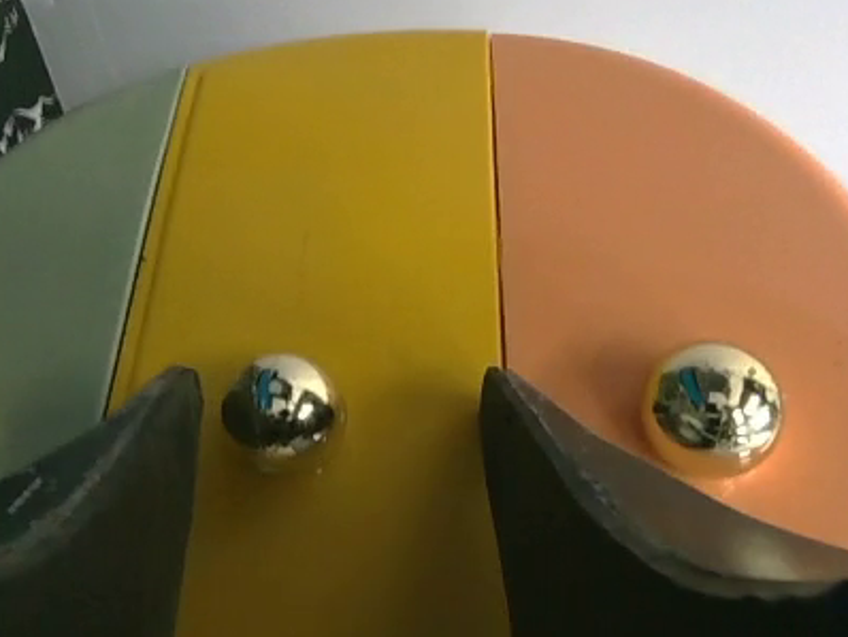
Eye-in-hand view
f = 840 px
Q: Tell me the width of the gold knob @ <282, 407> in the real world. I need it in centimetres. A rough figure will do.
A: around 2 centimetres
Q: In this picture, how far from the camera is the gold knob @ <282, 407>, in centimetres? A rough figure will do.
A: around 14 centimetres
